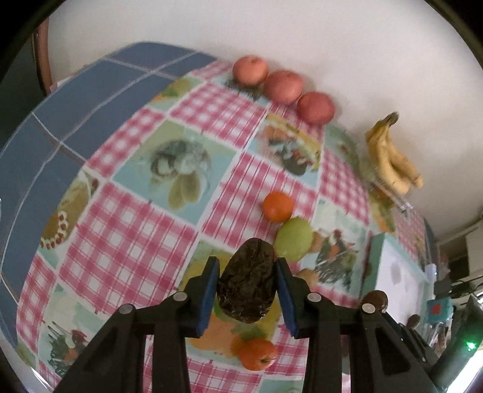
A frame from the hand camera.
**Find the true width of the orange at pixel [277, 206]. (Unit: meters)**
Something like 0.036 meters.

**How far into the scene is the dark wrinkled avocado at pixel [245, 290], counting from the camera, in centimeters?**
Somewhere near 9.6 centimeters.

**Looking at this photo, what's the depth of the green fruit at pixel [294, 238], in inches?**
It's about 7.3 inches away.

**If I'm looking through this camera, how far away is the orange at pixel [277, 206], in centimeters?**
It's 20.0 centimeters away.

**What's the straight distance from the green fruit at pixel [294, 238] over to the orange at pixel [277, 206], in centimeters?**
I get 3.9 centimeters.

